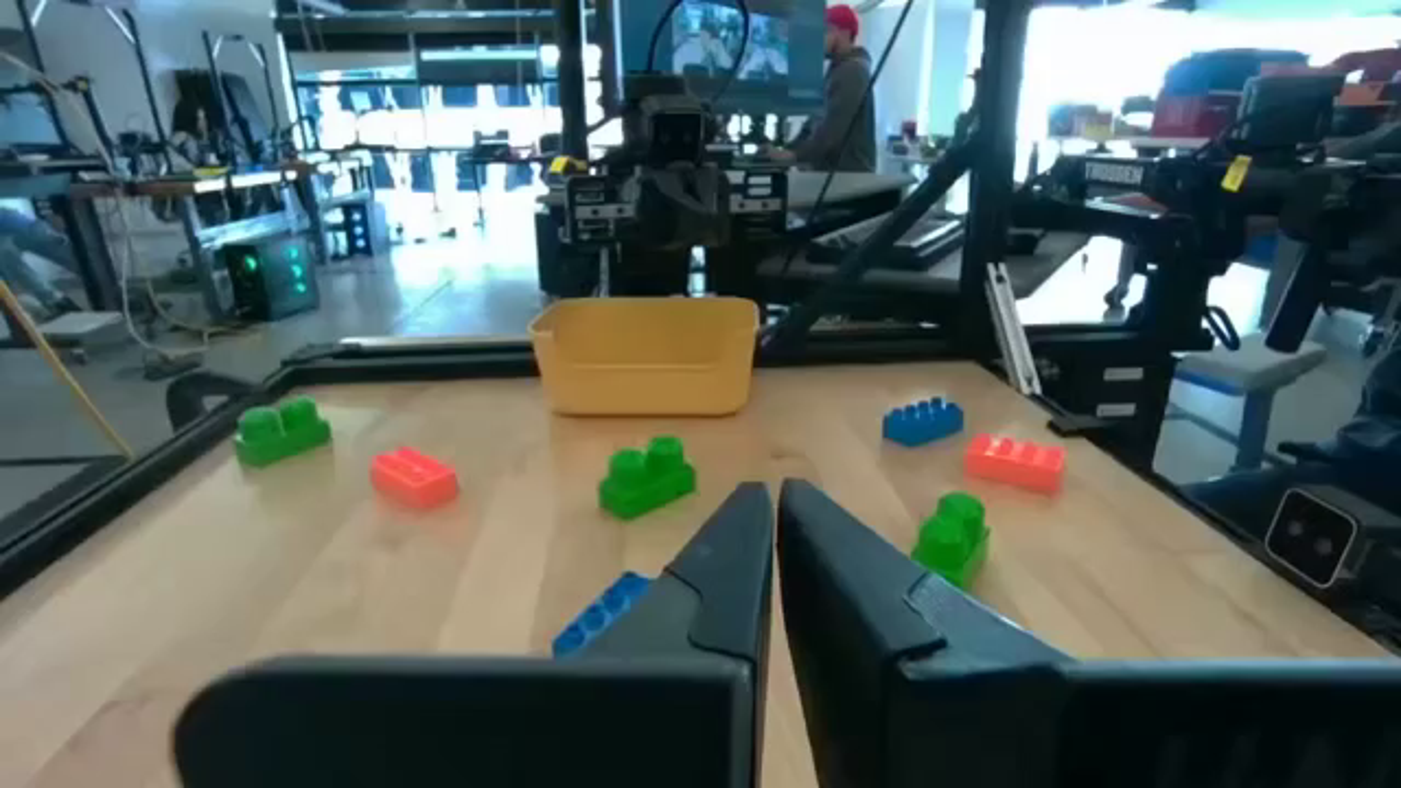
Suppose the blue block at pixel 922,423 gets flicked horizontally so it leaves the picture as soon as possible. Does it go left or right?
right

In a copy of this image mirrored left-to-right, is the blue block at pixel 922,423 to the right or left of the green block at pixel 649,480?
left

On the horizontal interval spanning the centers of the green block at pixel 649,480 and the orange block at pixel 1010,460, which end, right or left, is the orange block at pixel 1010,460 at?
right

